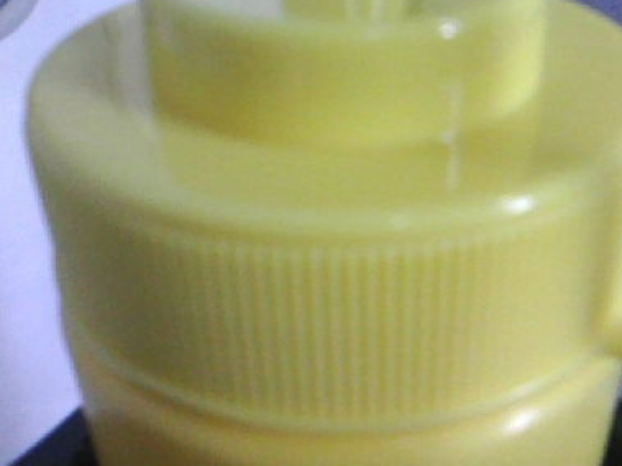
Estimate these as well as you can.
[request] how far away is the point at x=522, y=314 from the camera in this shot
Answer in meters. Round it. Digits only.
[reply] 0.07
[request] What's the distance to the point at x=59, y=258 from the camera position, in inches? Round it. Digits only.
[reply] 3
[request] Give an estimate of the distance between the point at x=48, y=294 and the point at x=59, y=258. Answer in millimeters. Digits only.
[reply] 198
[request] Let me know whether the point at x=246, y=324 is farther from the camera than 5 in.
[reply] No
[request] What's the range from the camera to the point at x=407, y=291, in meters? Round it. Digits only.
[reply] 0.06
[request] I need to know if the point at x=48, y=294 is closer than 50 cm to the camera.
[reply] Yes
